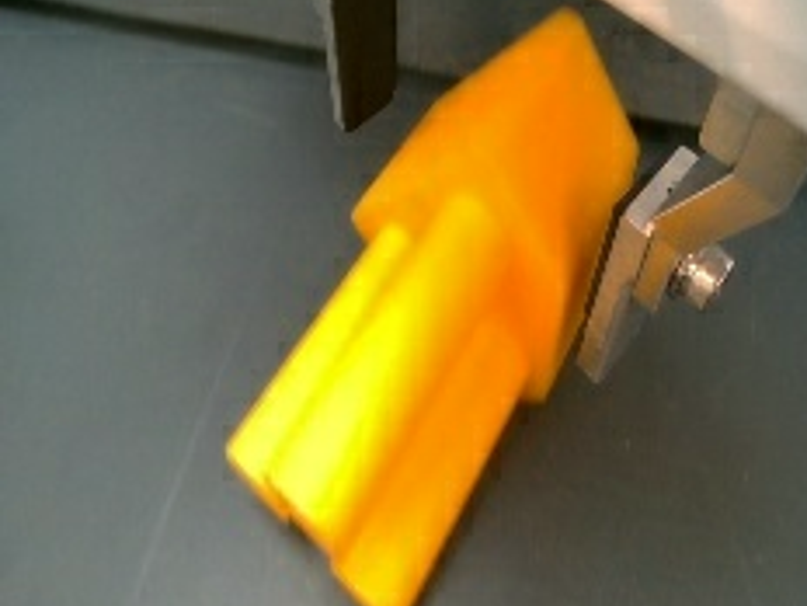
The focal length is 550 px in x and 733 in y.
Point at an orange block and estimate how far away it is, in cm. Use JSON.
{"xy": [485, 235], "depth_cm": 11.3}
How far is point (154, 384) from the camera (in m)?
0.159
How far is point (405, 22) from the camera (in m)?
0.214
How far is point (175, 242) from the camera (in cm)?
18.5
